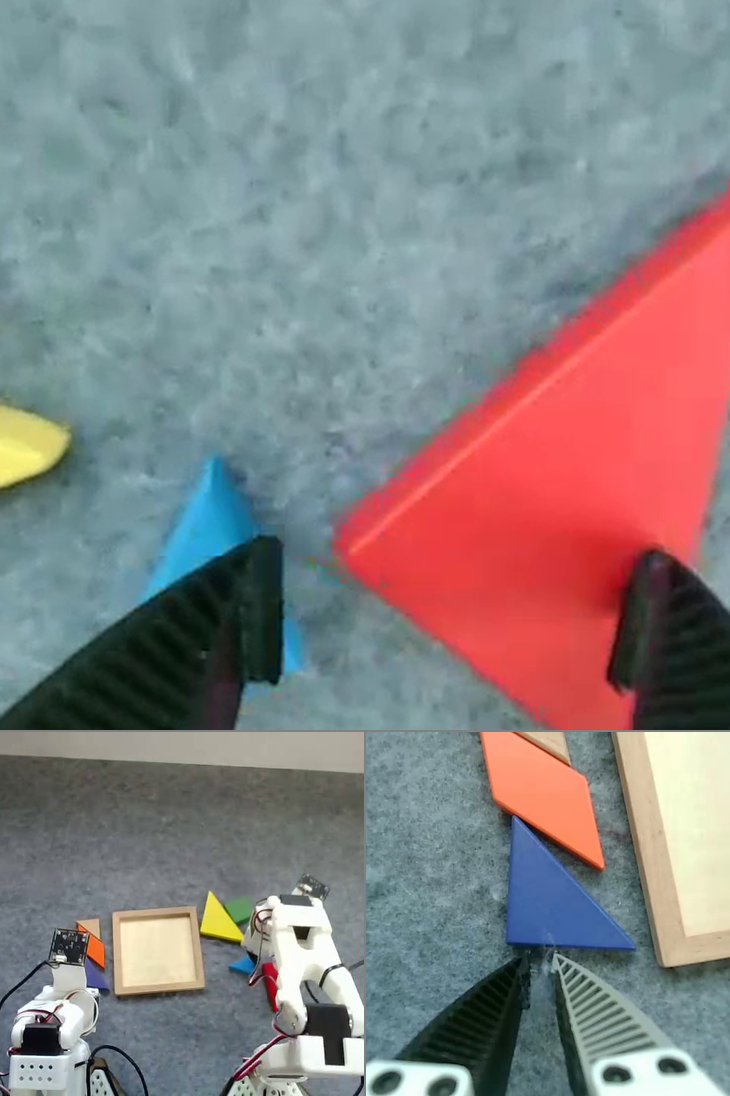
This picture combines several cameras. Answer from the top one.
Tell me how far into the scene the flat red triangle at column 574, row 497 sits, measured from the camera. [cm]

12.0 cm

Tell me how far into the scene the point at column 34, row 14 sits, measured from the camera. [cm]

10.3 cm

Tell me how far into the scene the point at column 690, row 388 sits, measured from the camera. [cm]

11.4 cm

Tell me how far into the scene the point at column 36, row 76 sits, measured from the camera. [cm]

10.5 cm

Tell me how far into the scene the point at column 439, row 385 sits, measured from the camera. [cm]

11.9 cm

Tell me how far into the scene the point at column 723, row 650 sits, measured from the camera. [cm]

9.8 cm

